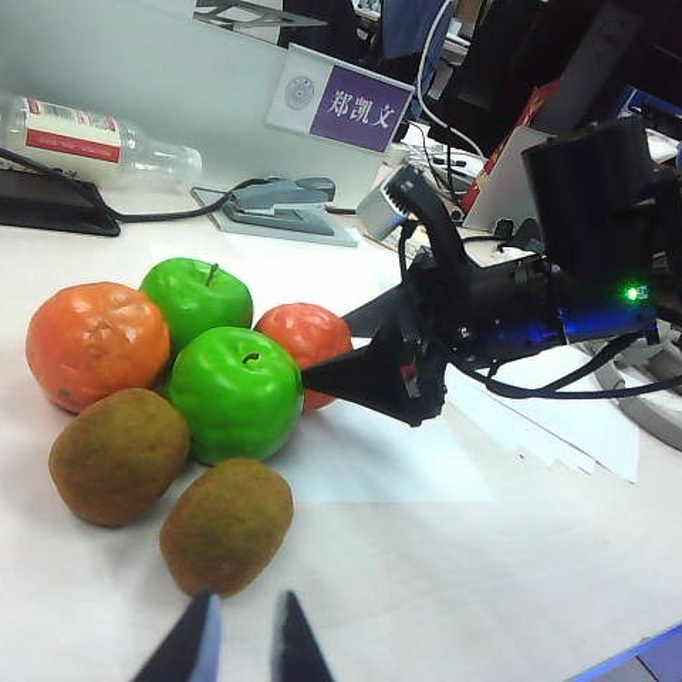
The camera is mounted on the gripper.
Does aligning the hand with the apple near x=236, y=390 involve moving right? Yes or no? no
Given the gripper's current pointing direction, how far ahead of the fingertips is the apple near x=236, y=390? In inches, please. Just the number. 8.8
